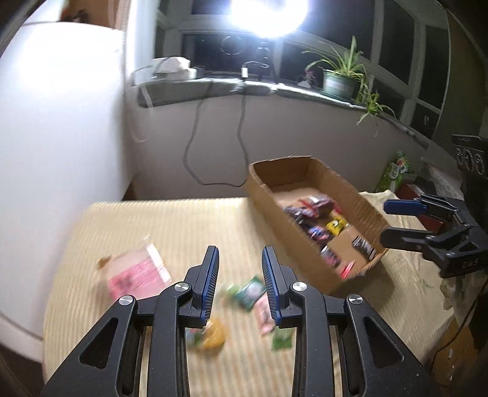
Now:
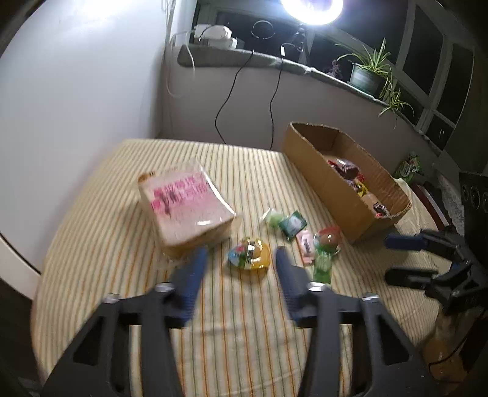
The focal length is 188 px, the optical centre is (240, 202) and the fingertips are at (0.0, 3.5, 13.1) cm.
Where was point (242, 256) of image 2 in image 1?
[196, 336]
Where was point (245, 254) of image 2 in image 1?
[198, 333]
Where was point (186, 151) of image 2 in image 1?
[146, 216]
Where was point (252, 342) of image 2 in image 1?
out of view
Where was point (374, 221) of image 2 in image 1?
[341, 283]
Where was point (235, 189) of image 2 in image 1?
[191, 259]
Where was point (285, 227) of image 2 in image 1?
[241, 298]
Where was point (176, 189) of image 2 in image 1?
[130, 276]
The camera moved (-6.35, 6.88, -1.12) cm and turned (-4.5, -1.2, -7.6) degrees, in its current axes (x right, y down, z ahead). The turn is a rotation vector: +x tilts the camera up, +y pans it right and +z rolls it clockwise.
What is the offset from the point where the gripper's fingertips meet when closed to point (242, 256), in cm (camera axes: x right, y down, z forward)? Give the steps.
Match in image 1: (196, 336)
Lens distortion: too large to triangulate
Depth by eye ≈ 18.2 cm
Right of the camera = (x - centre x) * depth / focal length = (242 - 240) * 18.2 / 188 = 0.2 cm
Down from the camera = (y - centre y) * depth / focal length = (256 - 202) * 18.2 / 188 = 5.2 cm
From the fingertips = (right, down, depth) - fingertips = (0.2, 5.2, 18.2) - (0.0, 3.5, 13.1) = (0.2, 1.7, 5.1) cm
Between the fingers? no
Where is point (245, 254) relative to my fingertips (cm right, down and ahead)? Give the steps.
Match in image 1: (198, 333)
Lens distortion: too large to triangulate
Depth by eye ≈ 18.3 cm
Right of the camera = (x - centre x) * depth / focal length = (245 - 240) * 18.3 / 188 = 0.5 cm
Down from the camera = (y - centre y) * depth / focal length = (254 - 202) * 18.3 / 188 = 5.1 cm
From the fingertips = (right, down, depth) - fingertips = (0.5, 5.1, 18.3) - (0.0, 3.5, 13.1) = (0.5, 1.6, 5.2) cm
Between the fingers? no
